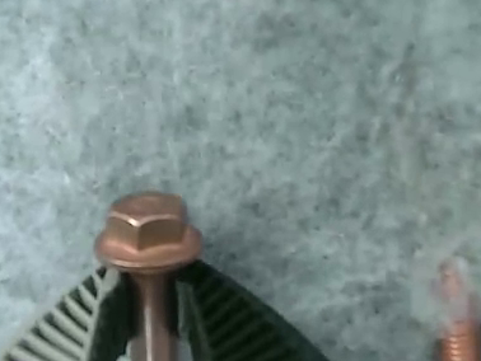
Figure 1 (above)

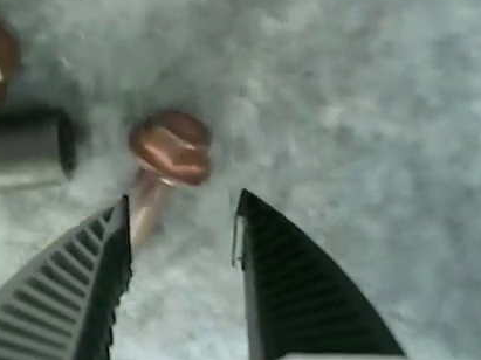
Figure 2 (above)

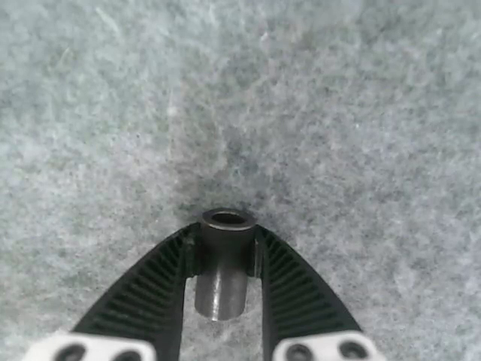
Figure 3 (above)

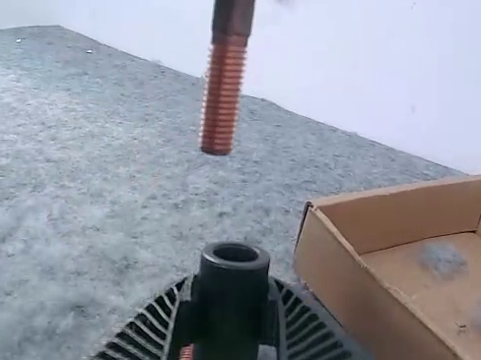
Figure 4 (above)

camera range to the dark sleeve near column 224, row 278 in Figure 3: 11.1 cm.
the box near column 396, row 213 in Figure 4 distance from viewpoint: 24.7 cm.
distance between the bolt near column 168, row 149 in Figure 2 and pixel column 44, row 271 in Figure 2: 4.2 cm.
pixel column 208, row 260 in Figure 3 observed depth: 11.1 cm.
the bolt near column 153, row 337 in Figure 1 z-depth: 11.5 cm.
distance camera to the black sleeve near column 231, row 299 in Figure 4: 11.0 cm.
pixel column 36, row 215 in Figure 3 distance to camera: 12.4 cm.
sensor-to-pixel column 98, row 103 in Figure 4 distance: 41.2 cm.
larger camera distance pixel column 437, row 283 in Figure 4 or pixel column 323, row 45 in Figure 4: Pixel column 323, row 45 in Figure 4.
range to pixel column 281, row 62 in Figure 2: 12.5 cm.
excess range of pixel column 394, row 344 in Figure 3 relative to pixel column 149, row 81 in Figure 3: 2.7 cm.
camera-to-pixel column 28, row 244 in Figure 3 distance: 12.8 cm.
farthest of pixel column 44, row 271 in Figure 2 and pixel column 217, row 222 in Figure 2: Pixel column 217, row 222 in Figure 2.
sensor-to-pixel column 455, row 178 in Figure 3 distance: 11.7 cm.
